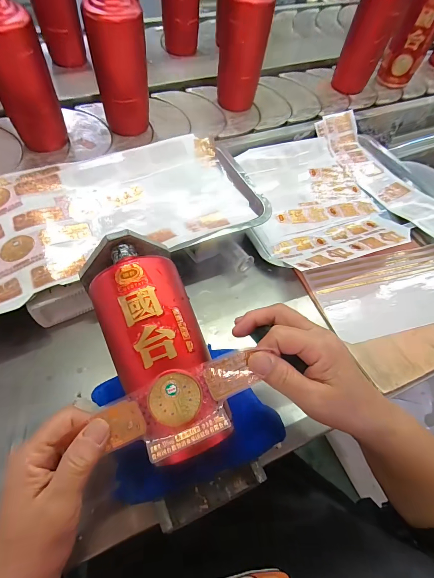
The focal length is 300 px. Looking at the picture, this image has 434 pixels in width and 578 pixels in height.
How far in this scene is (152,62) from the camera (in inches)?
26.09

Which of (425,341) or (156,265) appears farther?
(425,341)

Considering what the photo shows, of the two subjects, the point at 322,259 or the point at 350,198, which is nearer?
the point at 322,259

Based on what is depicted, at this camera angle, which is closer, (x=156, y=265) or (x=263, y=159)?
(x=156, y=265)

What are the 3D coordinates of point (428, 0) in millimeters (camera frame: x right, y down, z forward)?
(393, -533, 600)

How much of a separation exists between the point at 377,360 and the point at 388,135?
1.555 ft

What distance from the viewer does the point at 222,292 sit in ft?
1.364

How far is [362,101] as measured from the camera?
26.67 inches

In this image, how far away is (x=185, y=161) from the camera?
481mm

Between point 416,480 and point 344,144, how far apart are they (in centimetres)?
57.7

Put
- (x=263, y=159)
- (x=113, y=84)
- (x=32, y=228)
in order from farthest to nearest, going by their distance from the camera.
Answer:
(x=263, y=159)
(x=113, y=84)
(x=32, y=228)

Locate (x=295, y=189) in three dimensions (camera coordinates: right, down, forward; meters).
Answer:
(0.139, -0.174, 0.543)

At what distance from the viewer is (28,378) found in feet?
1.081

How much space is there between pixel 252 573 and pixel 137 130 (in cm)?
64.5

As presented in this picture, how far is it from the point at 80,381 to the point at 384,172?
63.5 cm

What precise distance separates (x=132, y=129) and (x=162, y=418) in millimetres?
517

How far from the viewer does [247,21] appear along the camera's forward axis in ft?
1.645

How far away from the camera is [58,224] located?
1.254ft

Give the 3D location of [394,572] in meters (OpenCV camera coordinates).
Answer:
(0.126, 0.202, 0.200)

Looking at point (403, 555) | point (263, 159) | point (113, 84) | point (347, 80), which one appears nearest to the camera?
point (403, 555)

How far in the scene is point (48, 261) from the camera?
34.8cm

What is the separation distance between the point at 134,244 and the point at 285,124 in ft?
1.542

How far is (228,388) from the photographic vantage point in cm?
22.9
